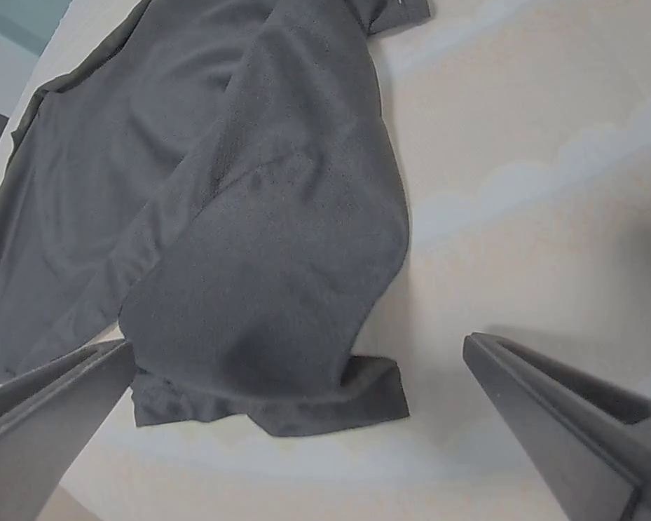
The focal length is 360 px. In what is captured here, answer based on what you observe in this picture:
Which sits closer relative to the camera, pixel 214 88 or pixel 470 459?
pixel 470 459

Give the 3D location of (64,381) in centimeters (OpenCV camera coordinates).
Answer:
(-5.3, 2.8, 6.5)

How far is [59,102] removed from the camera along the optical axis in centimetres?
38.0

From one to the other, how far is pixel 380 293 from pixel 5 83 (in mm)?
2645

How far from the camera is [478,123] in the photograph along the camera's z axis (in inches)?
4.91

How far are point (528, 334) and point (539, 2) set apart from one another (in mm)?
129

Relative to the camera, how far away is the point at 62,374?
2.68 inches

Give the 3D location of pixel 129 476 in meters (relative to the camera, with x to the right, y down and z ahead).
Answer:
(-0.104, 0.127, 0.180)

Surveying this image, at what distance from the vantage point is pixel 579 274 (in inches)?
4.04

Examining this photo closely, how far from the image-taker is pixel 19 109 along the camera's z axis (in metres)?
0.619

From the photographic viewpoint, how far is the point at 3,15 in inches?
52.92

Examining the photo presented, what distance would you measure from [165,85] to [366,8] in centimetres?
17.2

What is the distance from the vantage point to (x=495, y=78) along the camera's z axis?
12.3 centimetres

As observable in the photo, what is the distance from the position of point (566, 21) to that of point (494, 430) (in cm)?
14.9

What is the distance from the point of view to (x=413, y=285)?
129 millimetres

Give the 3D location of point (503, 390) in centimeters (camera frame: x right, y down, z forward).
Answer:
(4.3, 3.3, 8.5)

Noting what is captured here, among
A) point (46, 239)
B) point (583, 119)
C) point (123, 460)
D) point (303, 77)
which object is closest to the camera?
point (583, 119)

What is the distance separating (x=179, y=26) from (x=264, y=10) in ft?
0.356

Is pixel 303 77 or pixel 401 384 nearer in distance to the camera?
pixel 401 384

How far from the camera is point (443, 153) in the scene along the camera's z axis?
131 millimetres

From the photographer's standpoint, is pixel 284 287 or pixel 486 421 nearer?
pixel 486 421

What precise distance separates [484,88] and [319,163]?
73 millimetres

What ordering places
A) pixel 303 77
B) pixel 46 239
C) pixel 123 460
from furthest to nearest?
pixel 46 239, pixel 123 460, pixel 303 77
